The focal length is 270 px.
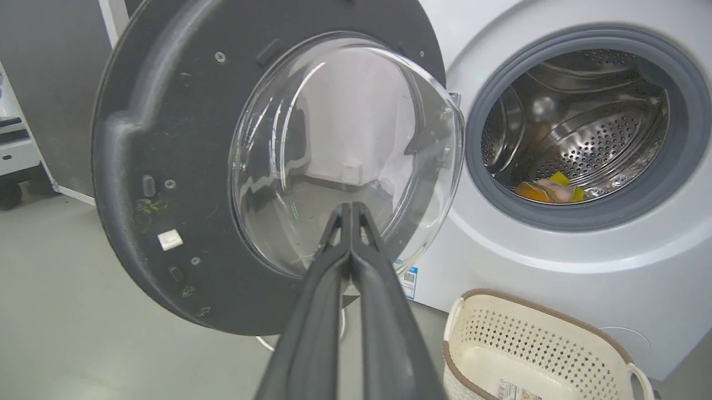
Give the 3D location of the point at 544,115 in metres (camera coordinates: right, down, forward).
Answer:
(0.534, -0.219, 0.745)

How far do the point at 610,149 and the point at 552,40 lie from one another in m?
0.440

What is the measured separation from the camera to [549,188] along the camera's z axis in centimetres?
68.3

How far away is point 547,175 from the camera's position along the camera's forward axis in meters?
0.785

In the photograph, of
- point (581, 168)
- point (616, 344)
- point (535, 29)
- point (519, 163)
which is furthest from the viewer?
point (519, 163)

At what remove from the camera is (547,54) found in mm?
403

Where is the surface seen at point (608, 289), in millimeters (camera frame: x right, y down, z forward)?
(473, 177, 482)

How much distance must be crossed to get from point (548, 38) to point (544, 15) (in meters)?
0.033

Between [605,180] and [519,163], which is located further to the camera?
[519,163]

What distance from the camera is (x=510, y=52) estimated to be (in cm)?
42.9

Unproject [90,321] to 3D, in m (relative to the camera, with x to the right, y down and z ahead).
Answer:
(-0.722, 0.351, 0.707)

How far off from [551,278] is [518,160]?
42.7 cm

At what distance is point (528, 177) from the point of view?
824 mm

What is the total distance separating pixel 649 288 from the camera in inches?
17.65

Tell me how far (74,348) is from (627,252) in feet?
4.032

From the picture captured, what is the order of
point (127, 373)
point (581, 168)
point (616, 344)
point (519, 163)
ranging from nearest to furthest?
point (616, 344)
point (127, 373)
point (581, 168)
point (519, 163)

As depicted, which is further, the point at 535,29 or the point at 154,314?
the point at 154,314

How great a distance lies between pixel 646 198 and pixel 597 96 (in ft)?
1.250

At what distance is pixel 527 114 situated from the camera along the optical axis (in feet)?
2.502

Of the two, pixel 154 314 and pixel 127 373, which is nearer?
pixel 127 373

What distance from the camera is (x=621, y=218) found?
17.53 inches

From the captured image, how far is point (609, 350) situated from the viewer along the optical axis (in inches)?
18.26

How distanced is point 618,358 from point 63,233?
73.00 inches
